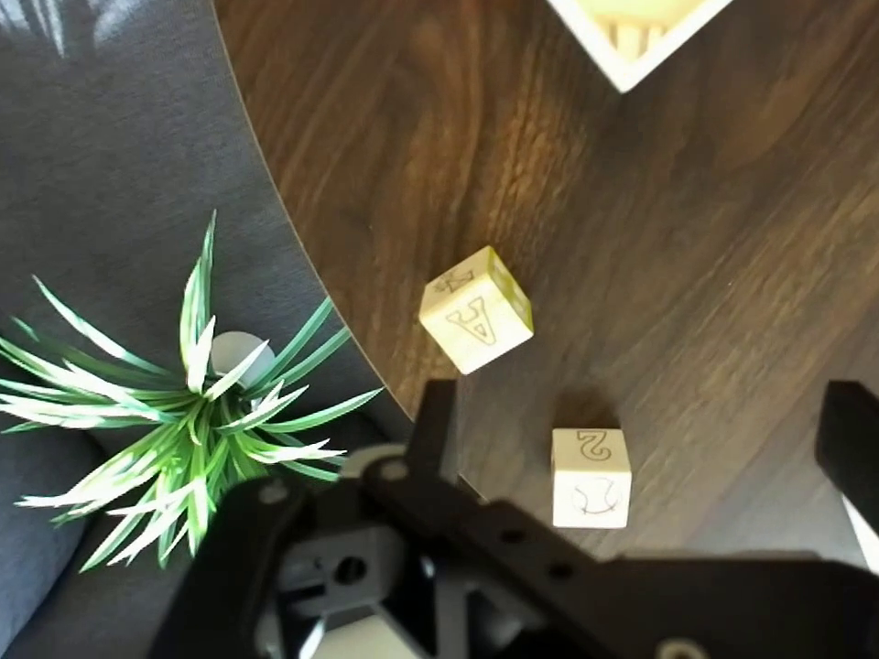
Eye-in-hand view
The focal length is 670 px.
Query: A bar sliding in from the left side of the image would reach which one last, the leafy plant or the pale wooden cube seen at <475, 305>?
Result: The pale wooden cube.
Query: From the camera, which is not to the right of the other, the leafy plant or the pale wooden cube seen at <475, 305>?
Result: The leafy plant.
